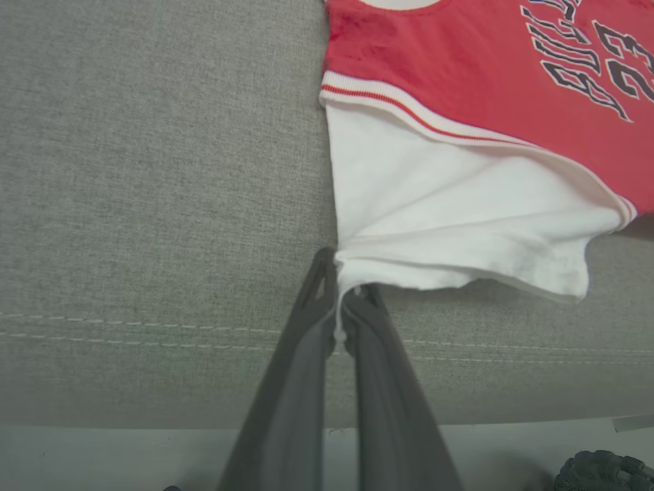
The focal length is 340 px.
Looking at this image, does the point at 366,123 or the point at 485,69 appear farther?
the point at 485,69

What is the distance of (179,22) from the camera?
0.16m

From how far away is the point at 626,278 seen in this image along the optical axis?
18.6 centimetres

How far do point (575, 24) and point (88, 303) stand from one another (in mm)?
371

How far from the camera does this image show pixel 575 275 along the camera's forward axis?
152 millimetres

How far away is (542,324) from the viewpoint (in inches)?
6.73

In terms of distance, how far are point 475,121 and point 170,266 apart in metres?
0.17

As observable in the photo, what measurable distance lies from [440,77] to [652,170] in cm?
15.1

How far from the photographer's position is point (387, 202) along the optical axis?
143mm

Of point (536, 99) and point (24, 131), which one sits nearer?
point (24, 131)

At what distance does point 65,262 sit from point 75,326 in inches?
0.96

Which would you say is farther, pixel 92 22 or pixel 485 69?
pixel 485 69

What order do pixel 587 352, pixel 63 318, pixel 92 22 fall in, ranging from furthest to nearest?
pixel 587 352, pixel 92 22, pixel 63 318

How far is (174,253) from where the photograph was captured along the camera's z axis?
13.2cm

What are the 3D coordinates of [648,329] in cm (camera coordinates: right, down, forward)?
(18.6, 4.9, 18.6)

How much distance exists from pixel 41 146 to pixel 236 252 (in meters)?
0.09

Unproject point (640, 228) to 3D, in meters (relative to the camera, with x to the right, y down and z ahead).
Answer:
(0.193, -0.011, 0.197)

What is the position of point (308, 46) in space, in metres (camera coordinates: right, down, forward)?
(-0.010, -0.108, 0.175)

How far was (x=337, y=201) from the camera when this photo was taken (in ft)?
0.47

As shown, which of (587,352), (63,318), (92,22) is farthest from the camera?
(587,352)

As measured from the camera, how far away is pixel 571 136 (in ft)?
0.63

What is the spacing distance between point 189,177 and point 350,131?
0.253 feet

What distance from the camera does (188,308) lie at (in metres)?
0.13
